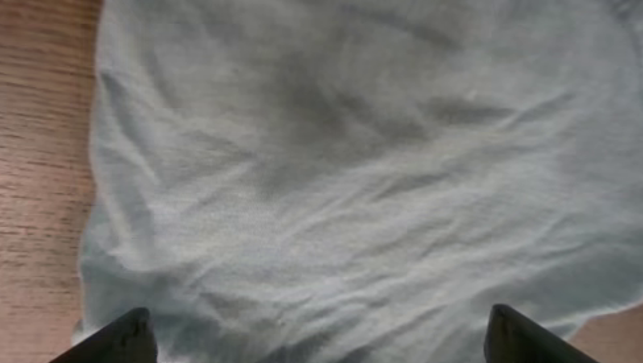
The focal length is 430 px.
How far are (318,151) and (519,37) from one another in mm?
58

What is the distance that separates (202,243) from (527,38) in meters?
0.10

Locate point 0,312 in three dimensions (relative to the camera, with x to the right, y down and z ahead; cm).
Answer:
(-10.3, 4.2, 13.6)

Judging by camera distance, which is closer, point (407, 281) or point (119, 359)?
point (119, 359)

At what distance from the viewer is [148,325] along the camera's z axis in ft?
0.31

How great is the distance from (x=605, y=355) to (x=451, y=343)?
2.89 inches

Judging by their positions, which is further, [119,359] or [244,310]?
[244,310]

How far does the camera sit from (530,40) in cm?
10.4

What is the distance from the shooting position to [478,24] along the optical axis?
0.10m

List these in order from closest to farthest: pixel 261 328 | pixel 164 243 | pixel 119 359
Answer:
pixel 119 359, pixel 164 243, pixel 261 328

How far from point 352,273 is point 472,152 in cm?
5.4

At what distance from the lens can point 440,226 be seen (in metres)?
0.13

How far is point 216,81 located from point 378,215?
0.06 metres

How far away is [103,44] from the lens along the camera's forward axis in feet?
0.31

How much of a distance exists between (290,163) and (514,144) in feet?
0.20

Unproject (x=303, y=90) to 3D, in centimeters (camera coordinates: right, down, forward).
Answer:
(-0.4, -2.3, 10.6)

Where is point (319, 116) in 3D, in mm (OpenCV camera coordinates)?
(-1, -17, 110)

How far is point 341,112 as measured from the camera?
110 millimetres

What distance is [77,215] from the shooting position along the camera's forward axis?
0.12 m

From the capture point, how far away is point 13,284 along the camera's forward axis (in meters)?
0.13

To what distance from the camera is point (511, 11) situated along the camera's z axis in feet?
0.33

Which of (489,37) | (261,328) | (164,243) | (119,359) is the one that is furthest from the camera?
(261,328)

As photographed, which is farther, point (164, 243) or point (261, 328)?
point (261, 328)
